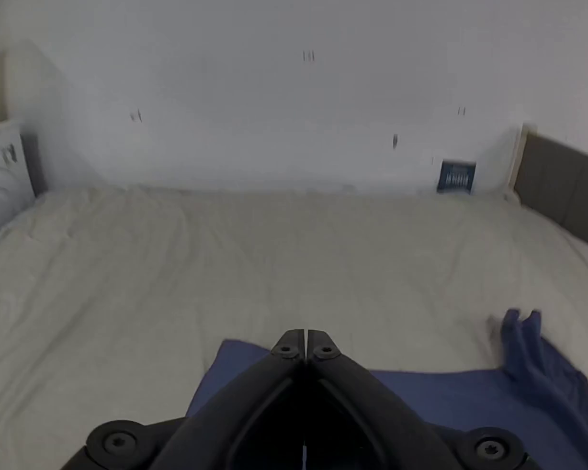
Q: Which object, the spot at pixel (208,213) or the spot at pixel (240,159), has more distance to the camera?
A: The farther one is the spot at pixel (240,159).
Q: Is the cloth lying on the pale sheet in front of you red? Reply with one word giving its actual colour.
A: Blue
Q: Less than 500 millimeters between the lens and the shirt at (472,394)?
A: yep
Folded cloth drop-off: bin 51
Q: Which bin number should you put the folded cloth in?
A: Bin 51
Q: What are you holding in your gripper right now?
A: Nothing
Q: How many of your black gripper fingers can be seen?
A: Two fingers
